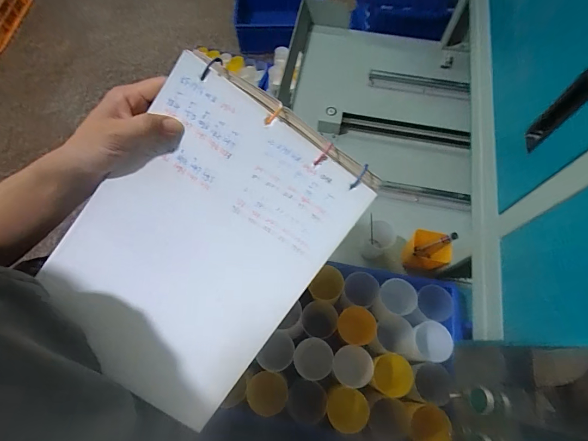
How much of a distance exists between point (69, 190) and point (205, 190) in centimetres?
12.6

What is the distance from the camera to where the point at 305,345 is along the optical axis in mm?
544

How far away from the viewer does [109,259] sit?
315 mm

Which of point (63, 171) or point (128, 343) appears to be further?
point (128, 343)

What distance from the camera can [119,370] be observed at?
0.32m

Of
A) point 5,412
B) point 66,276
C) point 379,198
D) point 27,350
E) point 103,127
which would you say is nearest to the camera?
point 5,412

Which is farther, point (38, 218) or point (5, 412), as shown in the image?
point (38, 218)

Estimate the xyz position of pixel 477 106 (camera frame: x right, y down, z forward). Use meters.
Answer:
(0.367, -0.227, 0.669)

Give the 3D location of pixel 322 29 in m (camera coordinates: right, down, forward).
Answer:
(0.085, -0.582, 1.019)

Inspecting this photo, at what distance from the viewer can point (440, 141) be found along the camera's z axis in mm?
887

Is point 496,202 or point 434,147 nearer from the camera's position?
point 496,202

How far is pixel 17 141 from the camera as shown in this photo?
1.47 meters

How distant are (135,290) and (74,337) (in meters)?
0.06

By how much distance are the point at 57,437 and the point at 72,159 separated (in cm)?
20.7

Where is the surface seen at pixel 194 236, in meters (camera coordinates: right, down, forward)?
(-0.094, 0.015, 0.313)

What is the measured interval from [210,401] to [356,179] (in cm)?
25.6

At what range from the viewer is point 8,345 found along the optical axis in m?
0.21

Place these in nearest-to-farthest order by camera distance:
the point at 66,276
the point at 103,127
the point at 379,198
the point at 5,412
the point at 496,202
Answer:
the point at 5,412
the point at 103,127
the point at 66,276
the point at 496,202
the point at 379,198

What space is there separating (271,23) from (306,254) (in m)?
1.60

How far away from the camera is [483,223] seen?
56.2 centimetres

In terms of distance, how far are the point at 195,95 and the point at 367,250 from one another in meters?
0.55

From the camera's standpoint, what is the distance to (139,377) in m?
0.32

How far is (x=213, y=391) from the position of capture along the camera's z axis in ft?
1.07
